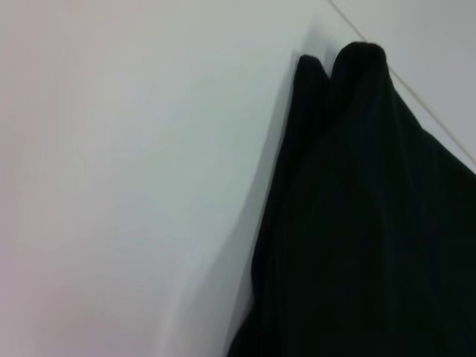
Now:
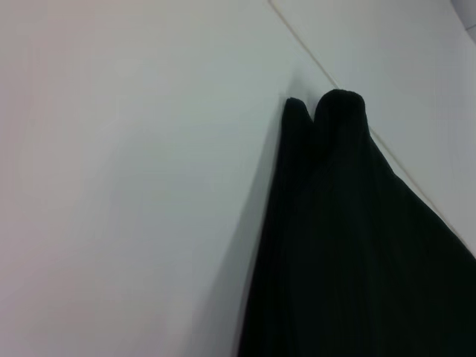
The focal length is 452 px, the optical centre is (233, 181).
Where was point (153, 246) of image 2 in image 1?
[147, 222]
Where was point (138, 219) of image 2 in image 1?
[131, 196]
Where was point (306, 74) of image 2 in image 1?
[325, 26]
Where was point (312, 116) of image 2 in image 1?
[330, 72]
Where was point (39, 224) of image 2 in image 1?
[25, 207]
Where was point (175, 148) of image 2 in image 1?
[172, 119]
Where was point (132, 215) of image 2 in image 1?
[124, 192]
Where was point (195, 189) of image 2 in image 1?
[193, 161]
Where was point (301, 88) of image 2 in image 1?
[319, 42]
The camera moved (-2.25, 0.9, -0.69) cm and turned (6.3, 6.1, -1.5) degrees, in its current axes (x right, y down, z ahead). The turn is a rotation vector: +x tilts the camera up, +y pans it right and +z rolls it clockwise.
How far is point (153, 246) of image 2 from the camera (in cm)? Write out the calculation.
In image 1: (147, 222)
Lens distortion: small
Without the rotation = (147, 222) rotated by (-6.3, -6.1, 1.5) degrees = (92, 272)
Disparity in x = 92 - 153 = -61 px
Pixels from centre = 92 - 233 = -141 px
Depth = (focal length * move right - pixels from centre * move ahead) / disparity = (452 * (-2.25) - (-141) * (-0.69)) / (-61) = (-1017 - 97.29) / (-61) = -1114.29 / (-61) = 18.3 cm
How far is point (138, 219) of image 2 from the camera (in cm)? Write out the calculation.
In image 1: (131, 196)
Lens distortion: small
Without the rotation = (131, 196) rotated by (-6.3, -6.1, 1.5) degrees = (77, 244)
Disparity in x = 77 - 138 = -61 px
Pixels from centre = 77 - 233 = -156 px
Depth = (focal length * move right - pixels from centre * move ahead) / disparity = (452 * (-2.25) - (-156) * (-0.69)) / (-61) = (-1017 - 107.64) / (-61) = -1124.64 / (-61) = 18.4 cm
